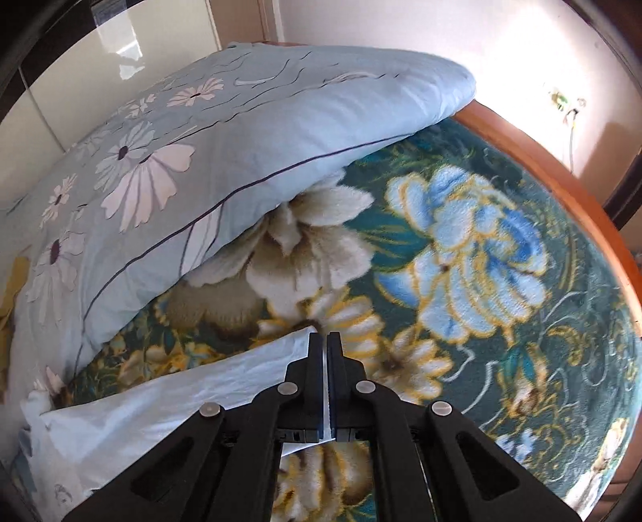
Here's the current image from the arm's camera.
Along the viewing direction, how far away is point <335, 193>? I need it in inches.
9.7 inches from the camera.
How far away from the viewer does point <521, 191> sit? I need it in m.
I'd say 0.232 metres.
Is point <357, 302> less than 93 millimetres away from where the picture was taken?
No
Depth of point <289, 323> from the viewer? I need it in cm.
I'd estimate 19.4 centimetres.
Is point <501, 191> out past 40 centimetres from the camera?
No
